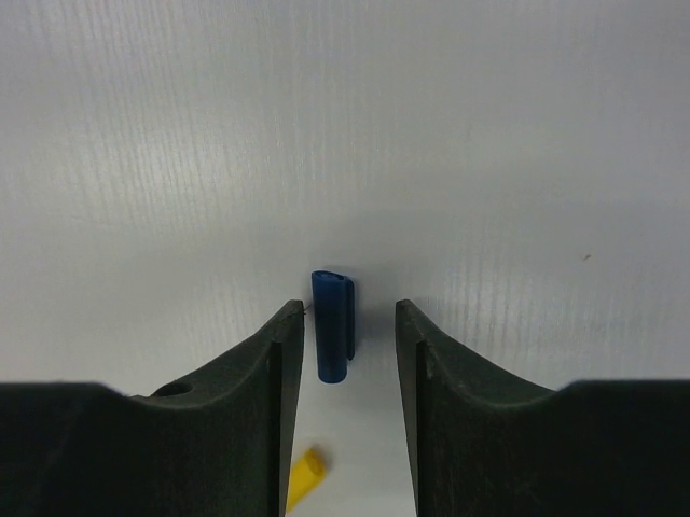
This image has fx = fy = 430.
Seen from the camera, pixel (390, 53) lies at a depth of 13 centimeters.
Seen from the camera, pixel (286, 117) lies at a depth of 14 centimeters.
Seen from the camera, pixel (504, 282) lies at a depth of 15 centimeters.
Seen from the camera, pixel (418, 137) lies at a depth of 14 centimeters.
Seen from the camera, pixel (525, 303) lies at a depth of 15 centimeters.
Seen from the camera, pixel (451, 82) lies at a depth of 13 centimeters.
